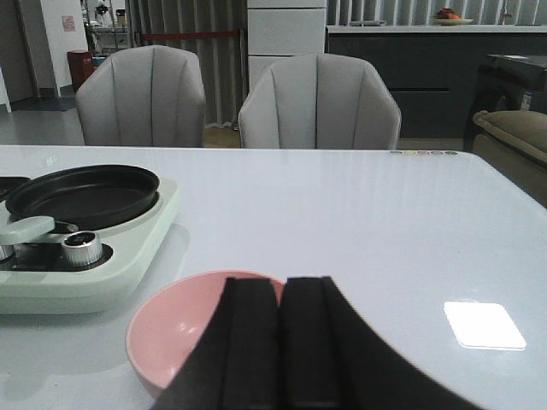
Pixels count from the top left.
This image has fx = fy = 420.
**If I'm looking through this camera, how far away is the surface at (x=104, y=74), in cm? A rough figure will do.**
Roughly 156 centimeters.

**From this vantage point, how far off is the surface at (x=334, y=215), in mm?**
That's 620 millimeters.

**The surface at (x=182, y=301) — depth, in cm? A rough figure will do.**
I'd say 36 centimeters.

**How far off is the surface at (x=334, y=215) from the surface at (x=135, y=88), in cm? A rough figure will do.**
The distance is about 123 centimeters.

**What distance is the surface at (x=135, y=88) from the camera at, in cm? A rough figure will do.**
Somewhere near 160 centimeters.

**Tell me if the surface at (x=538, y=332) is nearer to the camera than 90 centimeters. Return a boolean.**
True

